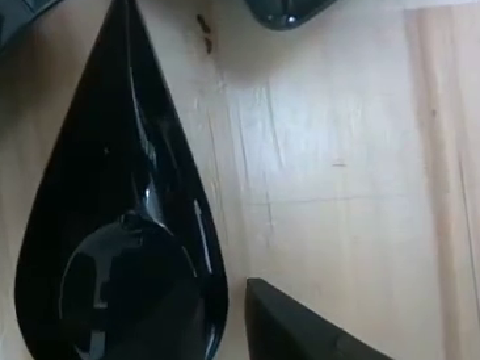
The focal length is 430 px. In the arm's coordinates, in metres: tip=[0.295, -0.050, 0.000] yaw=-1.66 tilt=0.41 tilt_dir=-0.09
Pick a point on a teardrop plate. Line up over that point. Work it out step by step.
Teardrop plate: at (118, 258)
Where the gripper would land: (223, 293)
Gap right in the picture: about -0.026 m
Gap up in the picture: about 0.009 m
Picture right, in the arm's axes = (cos(yaw), sin(yaw)) = (cos(-1.66), sin(-1.66)) = (-0.089, -0.996)
Picture up, in the arm's axes = (-sin(yaw), cos(yaw)) = (0.996, -0.089)
Move = gap right * picture right + gap up * picture up = -0.026 * (-0.089, -0.996) + 0.009 * (0.996, -0.089) = (0.011, 0.025) m
Goal = tip + move = (0.295, -0.050) + (0.011, 0.025) = (0.306, -0.025) m
Length of the move = sqrt(0.011^2 + 0.025^2) = 0.027 m
Lined up to begin with (within 0.02 m)? 0.027 >= 0.02, so no
